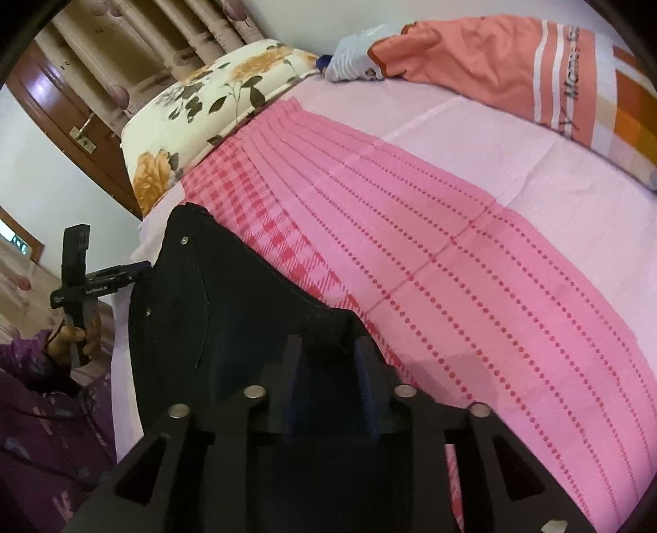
Which is the more faraway one, pixel (225, 111) or pixel (507, 212)?
A) pixel (507, 212) B) pixel (225, 111)
B)

What's the distance from my viewpoint to the pants seen at (230, 312)?
A) 0.083 meters B) 0.181 meters C) 0.018 meters D) 0.038 meters
B)

Pixel (297, 92) vs pixel (372, 406): is the first one nearer the camera?
A) No B) Yes
A)

Give me the depth of pixel (384, 275).
A) 0.168 meters B) 0.328 meters C) 0.086 meters
A)

Of the two, pixel (468, 399) and pixel (399, 347), which one is farther back?
A) pixel (468, 399) B) pixel (399, 347)
B)

distance from pixel (384, 275) to the pants seen at (230, 312)?
A) 0.116 meters B) 0.234 meters C) 0.473 meters
A)

